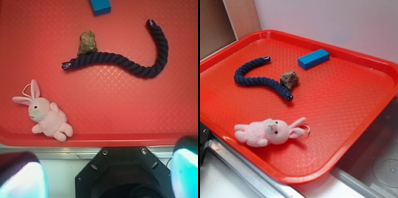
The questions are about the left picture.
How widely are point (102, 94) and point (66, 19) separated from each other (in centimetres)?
14.1

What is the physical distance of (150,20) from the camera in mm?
281

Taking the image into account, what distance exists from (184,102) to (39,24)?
10.80 inches

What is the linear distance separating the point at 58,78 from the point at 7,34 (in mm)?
118

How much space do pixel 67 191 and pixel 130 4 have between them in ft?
1.072

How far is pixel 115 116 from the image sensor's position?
0.279 meters

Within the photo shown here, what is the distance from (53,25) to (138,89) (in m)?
0.177

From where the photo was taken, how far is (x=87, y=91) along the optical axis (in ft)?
0.932

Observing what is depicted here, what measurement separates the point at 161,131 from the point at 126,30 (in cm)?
17.6

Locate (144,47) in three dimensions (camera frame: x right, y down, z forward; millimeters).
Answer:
(74, -86, 286)

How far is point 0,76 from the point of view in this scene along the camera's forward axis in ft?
0.958

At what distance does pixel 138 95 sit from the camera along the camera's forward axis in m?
0.281

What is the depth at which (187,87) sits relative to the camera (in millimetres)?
278

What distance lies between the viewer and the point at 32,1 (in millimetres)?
299

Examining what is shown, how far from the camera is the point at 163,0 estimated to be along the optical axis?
0.952ft

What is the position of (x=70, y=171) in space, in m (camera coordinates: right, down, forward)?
(-0.046, 0.116, 0.280)

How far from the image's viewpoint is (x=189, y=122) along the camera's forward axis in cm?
27.3

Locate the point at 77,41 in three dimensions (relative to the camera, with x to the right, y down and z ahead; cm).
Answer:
(-3.5, -9.6, 29.1)
